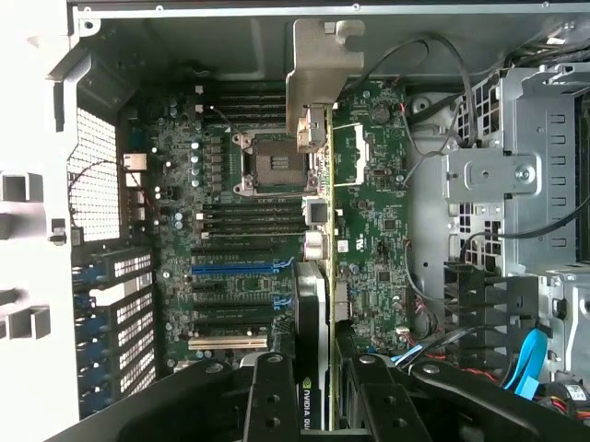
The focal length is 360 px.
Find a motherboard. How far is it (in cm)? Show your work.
Pixel: (241, 207)
Endpoints: (151, 231), (405, 214)
Span in the image = sqrt((405 - 151)**2 + (231 - 214)**2) = 255 px
Real span ~ 28.5 cm
Distance from the camera = focal length * real span / span in the image = 360 * 28.5 / 255 = 40.2 cm
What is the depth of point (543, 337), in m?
0.281
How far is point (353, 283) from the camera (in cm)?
40.9
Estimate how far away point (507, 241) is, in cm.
33.6
